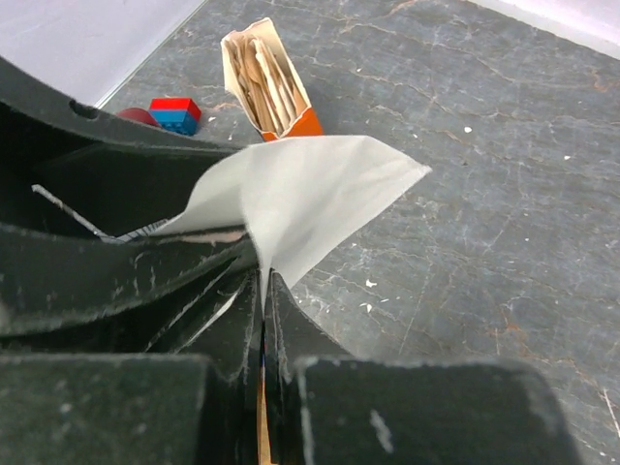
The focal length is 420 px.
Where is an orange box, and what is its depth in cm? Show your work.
Location: (287, 102)
Opposite edges: (239, 101), (297, 73)
Apparent size = √((297 − 239)² + (101 − 73)²) = 64 px
True size ≈ 6.3 cm
Distance = focal length × true size ÷ apparent size = 420 × 6.3 ÷ 64 = 41.3 cm
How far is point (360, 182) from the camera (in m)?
0.148
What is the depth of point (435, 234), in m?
0.431
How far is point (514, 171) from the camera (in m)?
0.428
